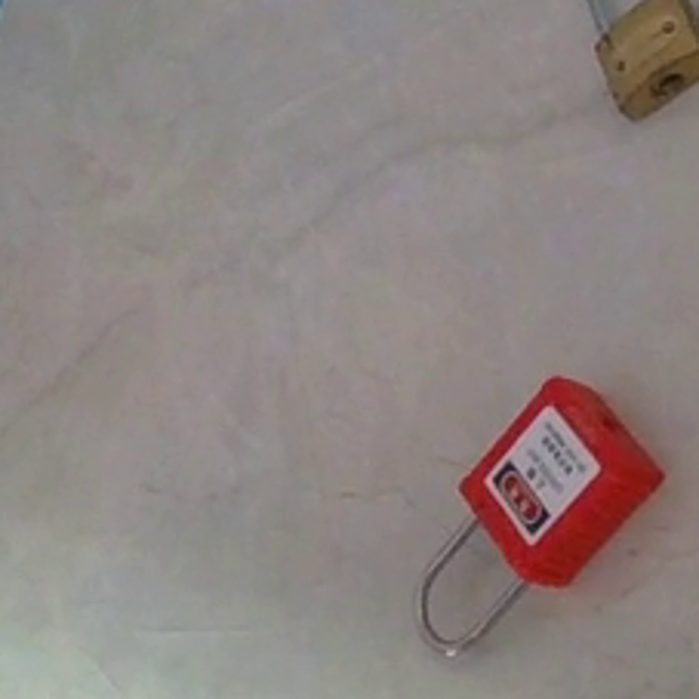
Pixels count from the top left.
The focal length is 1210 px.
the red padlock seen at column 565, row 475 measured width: 4 cm
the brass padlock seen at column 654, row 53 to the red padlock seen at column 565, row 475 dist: 12 cm
